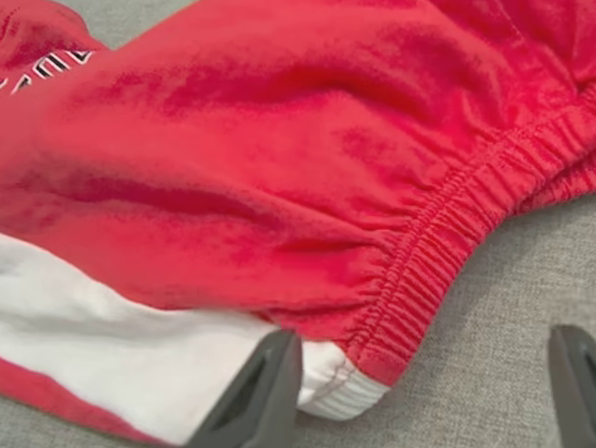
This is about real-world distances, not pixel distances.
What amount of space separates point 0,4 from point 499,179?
233 millimetres

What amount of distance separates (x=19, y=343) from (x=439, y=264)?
12.6 centimetres

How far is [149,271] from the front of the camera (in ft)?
0.538

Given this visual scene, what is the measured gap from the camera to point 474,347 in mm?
160

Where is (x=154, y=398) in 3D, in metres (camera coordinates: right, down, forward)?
(-0.035, 0.043, 0.155)

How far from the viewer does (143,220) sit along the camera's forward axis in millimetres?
172

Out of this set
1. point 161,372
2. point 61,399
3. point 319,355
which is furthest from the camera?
point 61,399

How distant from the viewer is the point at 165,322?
16.1cm

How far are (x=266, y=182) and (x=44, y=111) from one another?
0.219 ft

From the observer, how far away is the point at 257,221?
0.155 m

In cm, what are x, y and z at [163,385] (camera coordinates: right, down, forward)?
(-3.3, 4.0, 15.6)

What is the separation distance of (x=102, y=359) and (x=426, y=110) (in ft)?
0.362

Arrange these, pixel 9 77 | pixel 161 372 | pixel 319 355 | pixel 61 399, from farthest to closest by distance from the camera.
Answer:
pixel 9 77
pixel 61 399
pixel 161 372
pixel 319 355

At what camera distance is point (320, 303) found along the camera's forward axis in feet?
0.457

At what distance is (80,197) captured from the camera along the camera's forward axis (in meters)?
0.182

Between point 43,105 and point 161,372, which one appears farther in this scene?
point 43,105

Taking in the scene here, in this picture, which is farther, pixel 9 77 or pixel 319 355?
pixel 9 77

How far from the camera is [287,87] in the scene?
0.583 ft

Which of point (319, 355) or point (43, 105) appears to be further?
point (43, 105)

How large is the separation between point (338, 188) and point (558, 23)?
86 millimetres

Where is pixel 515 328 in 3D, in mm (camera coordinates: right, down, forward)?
(58, 28, 160)

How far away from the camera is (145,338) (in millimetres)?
166

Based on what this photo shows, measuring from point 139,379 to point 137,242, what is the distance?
35 millimetres
